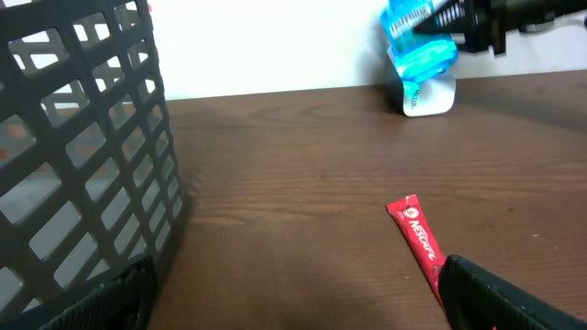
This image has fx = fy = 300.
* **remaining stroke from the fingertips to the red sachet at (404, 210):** 19 centimetres
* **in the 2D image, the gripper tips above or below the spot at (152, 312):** Above
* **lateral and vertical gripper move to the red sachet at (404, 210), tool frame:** Right 12 centimetres; down 11 centimetres
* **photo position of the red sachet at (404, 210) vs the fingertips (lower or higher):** Higher
